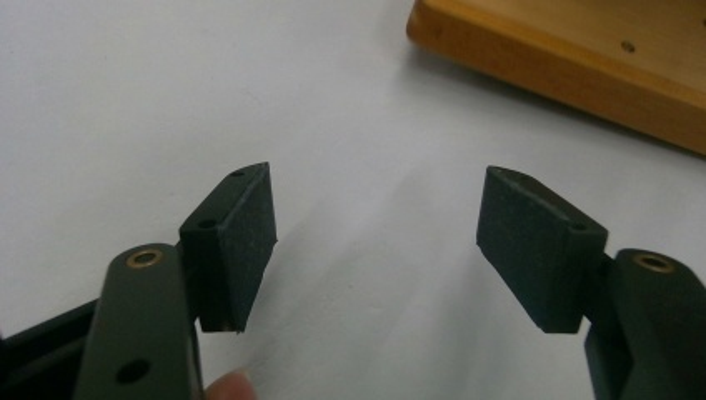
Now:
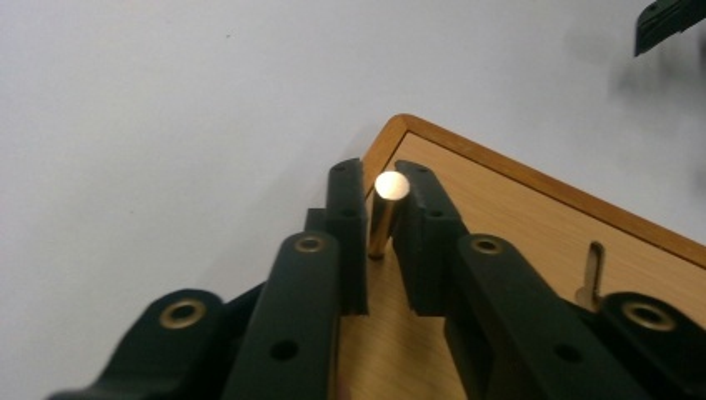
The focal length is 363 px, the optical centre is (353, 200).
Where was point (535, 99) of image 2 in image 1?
out of view
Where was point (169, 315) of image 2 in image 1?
on the gripper
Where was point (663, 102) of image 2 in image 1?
out of view
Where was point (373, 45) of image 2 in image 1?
out of view
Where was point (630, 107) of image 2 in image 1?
out of view
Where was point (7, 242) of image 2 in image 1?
out of view
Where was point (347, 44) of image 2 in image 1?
out of view
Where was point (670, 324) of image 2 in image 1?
on the gripper
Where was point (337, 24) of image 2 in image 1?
out of view
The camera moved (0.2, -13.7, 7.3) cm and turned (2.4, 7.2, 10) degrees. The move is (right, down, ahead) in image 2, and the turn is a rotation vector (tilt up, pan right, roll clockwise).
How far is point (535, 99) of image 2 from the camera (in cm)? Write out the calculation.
Same point in image 1: out of view, so can't triangulate
Depth ≈ 19.3 cm
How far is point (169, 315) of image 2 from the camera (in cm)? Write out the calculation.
Same point in image 1: it moves with the camera, so can't triangulate
Depth ≈ 6.0 cm
